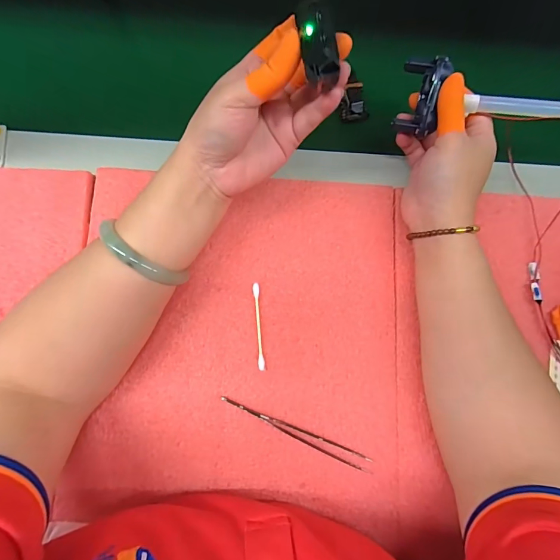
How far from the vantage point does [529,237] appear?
1.052 ft

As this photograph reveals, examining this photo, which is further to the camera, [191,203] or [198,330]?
[198,330]

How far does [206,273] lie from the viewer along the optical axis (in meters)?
0.303

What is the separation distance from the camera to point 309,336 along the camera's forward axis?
0.988ft

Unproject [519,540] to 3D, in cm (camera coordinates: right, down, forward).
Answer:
(13.7, 14.9, 19.9)

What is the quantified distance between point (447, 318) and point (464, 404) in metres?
0.064

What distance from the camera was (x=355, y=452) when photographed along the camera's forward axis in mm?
288

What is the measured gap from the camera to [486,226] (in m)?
0.325

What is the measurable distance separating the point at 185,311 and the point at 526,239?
31.6 centimetres

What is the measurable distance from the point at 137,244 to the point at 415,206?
215 millimetres

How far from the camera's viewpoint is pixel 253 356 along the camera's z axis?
0.294 meters

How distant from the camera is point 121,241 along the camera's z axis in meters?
0.234

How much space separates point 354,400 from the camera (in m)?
0.295

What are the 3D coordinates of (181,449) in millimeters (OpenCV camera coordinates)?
(-80, 136, 280)

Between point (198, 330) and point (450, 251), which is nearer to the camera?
point (450, 251)

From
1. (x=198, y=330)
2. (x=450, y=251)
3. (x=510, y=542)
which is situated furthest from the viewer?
(x=198, y=330)

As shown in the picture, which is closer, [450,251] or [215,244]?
[450,251]

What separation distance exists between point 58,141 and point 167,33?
1.558ft

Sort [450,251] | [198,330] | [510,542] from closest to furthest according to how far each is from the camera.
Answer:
[510,542]
[450,251]
[198,330]

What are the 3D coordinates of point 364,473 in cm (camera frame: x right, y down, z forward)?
(7.0, 15.8, 28.5)

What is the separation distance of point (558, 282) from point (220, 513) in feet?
1.143

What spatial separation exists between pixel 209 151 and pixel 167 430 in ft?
0.715

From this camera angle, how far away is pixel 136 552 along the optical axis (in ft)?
0.632
